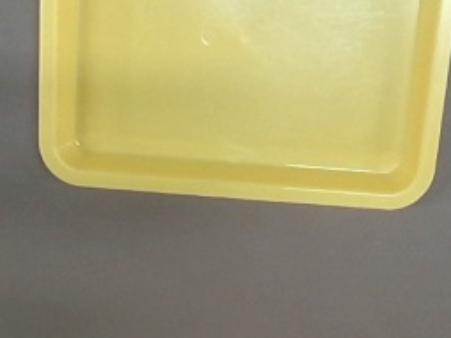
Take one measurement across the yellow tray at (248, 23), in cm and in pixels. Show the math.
Real size ≈ 33.1 cm
Edge pixels: (41, 18), (450, 48)
Apparent size = √((450 - 41)² + (48 - 18)²) = 410 px
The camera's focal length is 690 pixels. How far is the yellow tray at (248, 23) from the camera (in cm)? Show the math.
Distance from the camera = focal length · real size / apparent size = 690 · 33.1 / 410 = 55.7 cm
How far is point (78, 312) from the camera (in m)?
0.634
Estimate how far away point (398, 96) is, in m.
0.584
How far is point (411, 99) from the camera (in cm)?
58.0
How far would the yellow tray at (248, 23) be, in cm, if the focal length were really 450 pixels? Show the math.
Distance from the camera = focal length · real size / apparent size = 450 · 33.1 / 410 = 36.3 cm
